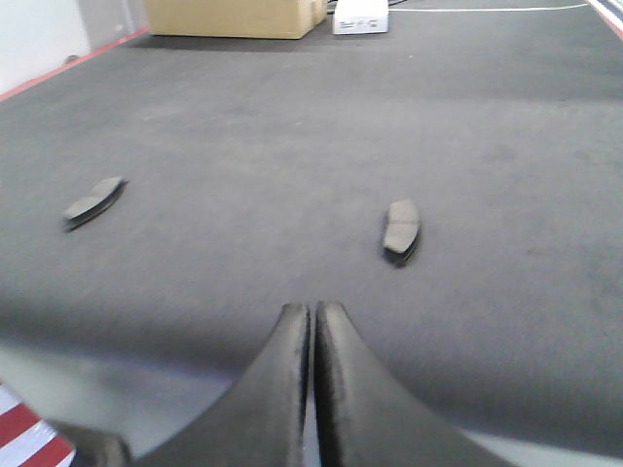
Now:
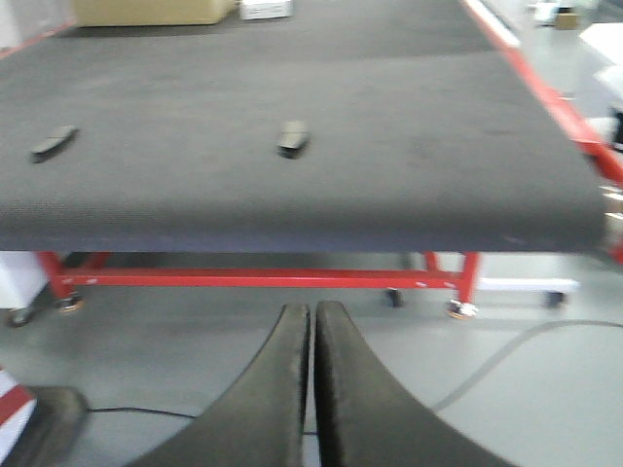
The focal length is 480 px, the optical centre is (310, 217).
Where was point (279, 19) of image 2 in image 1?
[377, 36]
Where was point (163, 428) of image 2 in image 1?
out of view
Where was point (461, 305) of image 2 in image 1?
hidden
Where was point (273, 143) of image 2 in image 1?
[371, 234]
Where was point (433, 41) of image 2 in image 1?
[579, 79]
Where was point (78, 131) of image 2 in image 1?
[125, 185]
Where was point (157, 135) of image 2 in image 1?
[219, 202]
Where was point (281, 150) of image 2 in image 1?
[384, 250]
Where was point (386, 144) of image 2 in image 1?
[543, 256]
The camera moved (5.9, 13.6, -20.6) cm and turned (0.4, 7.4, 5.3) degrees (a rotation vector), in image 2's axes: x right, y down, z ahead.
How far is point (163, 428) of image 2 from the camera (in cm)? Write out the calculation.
Same point in image 1: out of view, so can't triangulate
Depth ≈ 125.5 cm
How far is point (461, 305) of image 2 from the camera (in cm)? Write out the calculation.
Same point in image 1: hidden, so can't triangulate
Depth ≈ 155.7 cm
